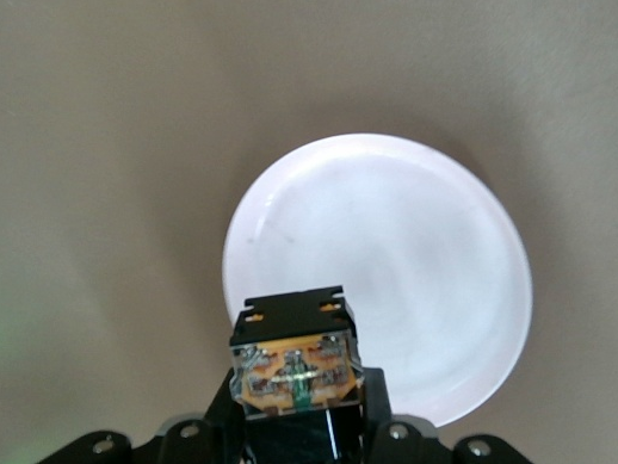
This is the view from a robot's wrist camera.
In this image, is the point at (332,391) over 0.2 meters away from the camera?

no

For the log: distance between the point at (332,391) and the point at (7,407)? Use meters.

0.444

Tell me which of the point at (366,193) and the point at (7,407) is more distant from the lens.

point at (7,407)

